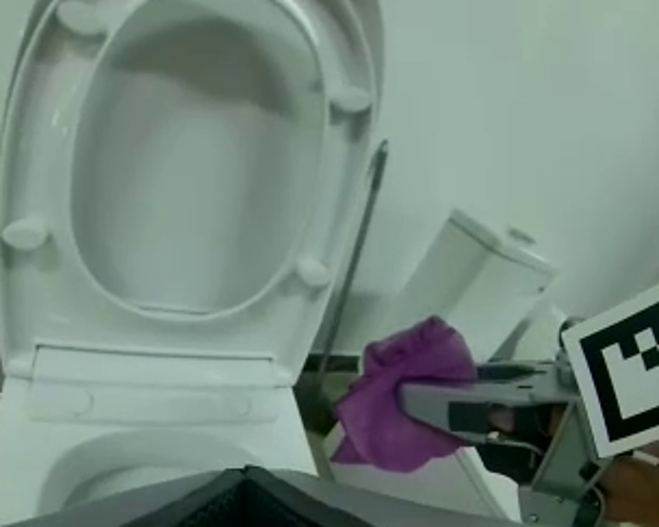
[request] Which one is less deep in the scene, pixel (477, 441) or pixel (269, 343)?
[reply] pixel (477, 441)
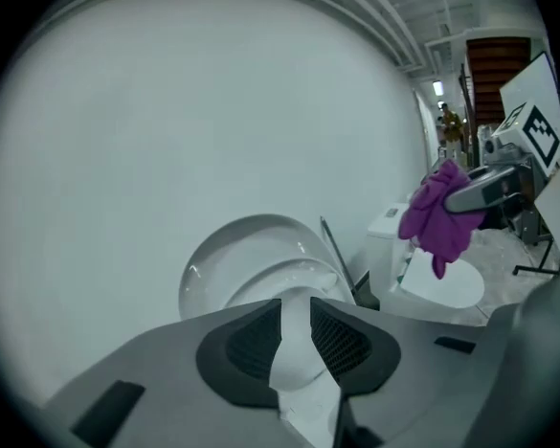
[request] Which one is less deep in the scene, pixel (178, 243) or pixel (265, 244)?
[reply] pixel (265, 244)
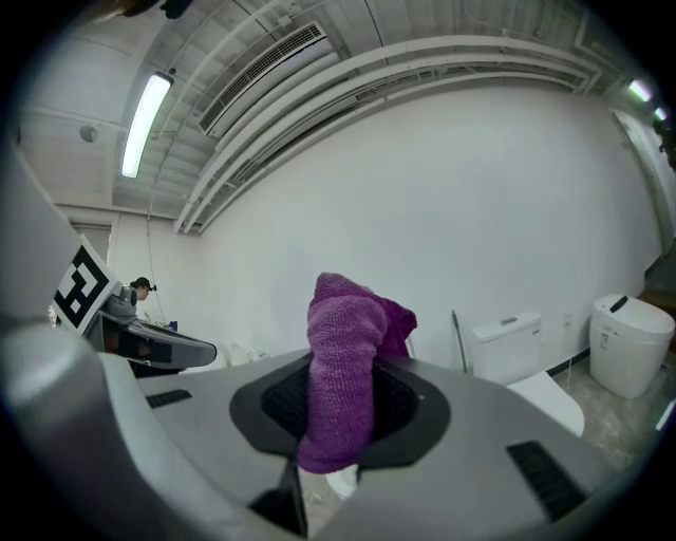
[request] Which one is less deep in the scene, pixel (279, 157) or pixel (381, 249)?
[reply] pixel (381, 249)
